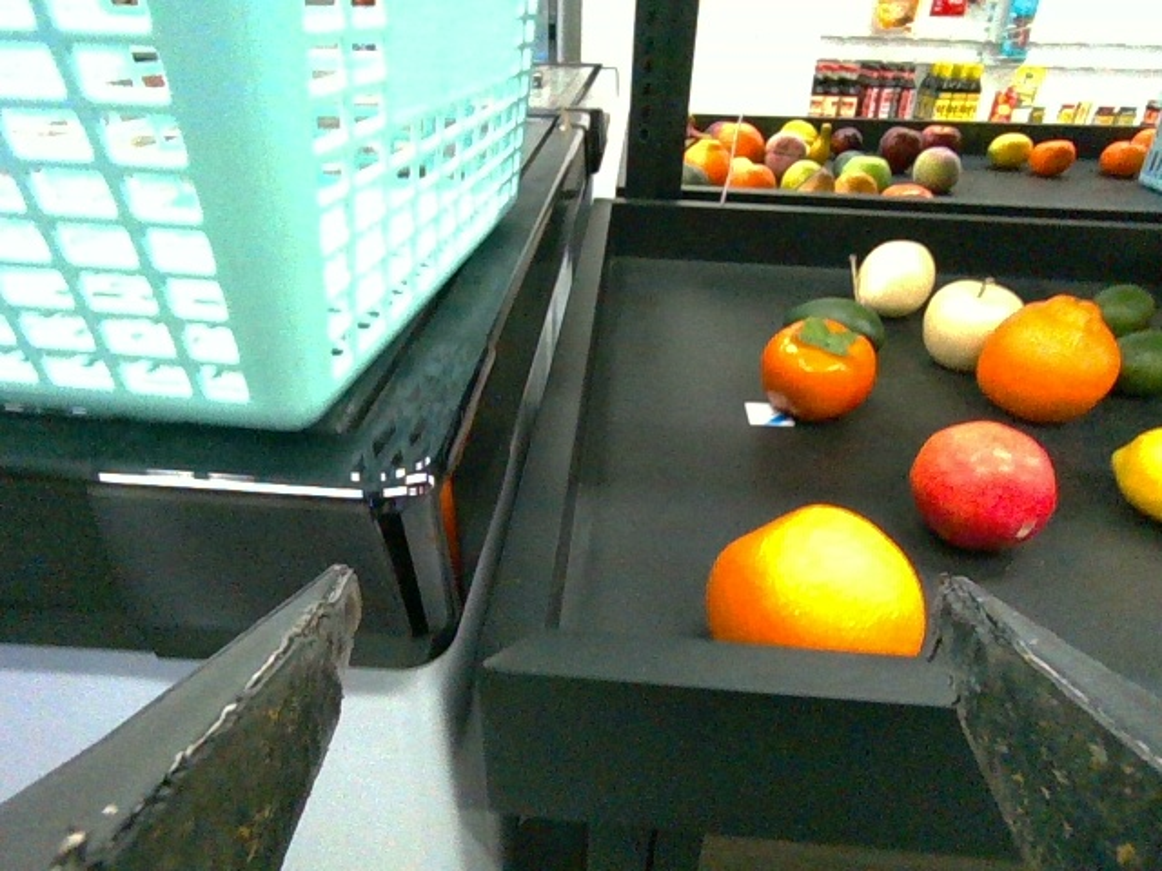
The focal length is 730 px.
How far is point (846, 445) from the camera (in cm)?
55.3
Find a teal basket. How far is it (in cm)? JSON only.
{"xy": [244, 185], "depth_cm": 16.2}
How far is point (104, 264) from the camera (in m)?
0.18
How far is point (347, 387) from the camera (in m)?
0.23
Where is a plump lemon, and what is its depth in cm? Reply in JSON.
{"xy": [1135, 461], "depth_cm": 46.4}
